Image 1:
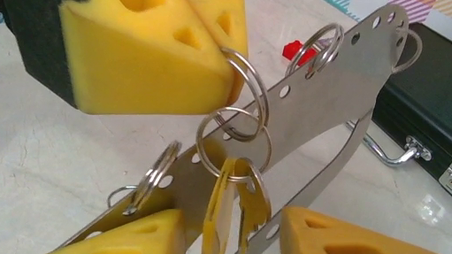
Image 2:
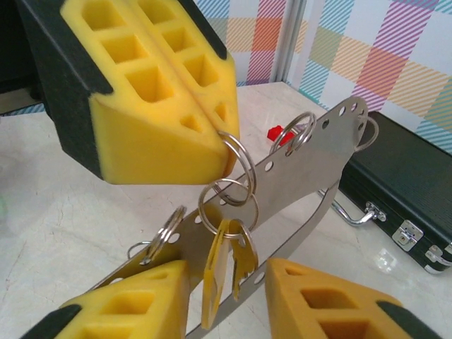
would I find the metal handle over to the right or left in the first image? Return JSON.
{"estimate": "right"}

